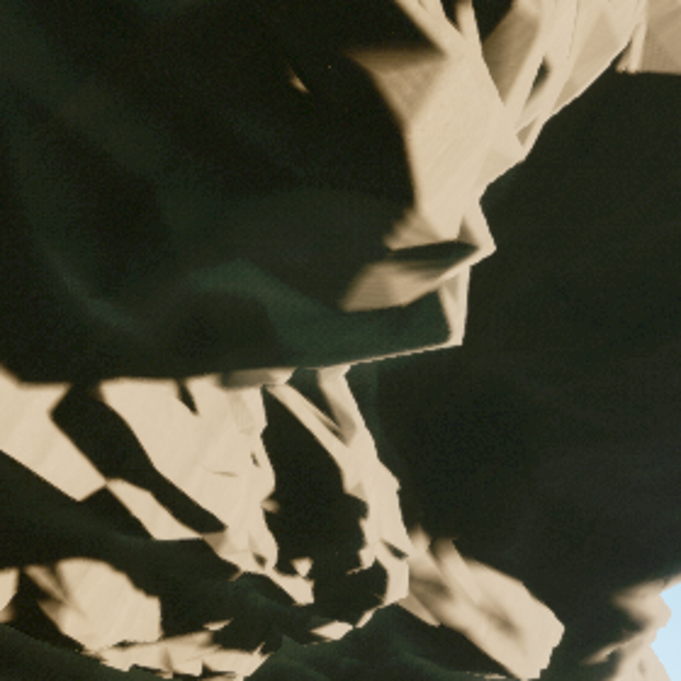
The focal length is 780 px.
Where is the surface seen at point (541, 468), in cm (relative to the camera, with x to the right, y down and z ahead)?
(668, 424, 2484)

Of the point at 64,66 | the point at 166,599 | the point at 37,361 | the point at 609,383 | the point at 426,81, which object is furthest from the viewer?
the point at 609,383

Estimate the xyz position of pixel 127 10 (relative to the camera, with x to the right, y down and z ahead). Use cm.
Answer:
(-166, -266, 748)

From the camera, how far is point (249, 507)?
13.9m

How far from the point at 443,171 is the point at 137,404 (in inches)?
224

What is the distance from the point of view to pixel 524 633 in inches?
860

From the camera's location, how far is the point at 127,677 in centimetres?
2016

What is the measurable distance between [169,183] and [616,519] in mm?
21758

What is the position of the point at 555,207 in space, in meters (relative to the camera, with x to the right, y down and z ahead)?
(5.44, -3.26, 19.46)

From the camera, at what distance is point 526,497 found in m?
22.7

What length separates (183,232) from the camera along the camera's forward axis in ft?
28.3

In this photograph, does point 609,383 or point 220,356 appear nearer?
point 220,356

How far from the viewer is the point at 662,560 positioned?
83.0ft

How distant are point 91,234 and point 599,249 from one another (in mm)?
15681

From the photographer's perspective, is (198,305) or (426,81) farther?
(198,305)

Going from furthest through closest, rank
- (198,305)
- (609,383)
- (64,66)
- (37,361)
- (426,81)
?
(609,383) > (198,305) > (37,361) > (64,66) > (426,81)

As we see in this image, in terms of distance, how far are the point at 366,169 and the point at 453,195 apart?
1105mm

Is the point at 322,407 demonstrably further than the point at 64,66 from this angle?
Yes

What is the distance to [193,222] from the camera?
842 centimetres

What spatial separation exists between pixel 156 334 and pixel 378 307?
293 cm

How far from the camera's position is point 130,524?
39.3 ft

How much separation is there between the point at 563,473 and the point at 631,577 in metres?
4.88

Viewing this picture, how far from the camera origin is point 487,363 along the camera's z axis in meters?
23.5
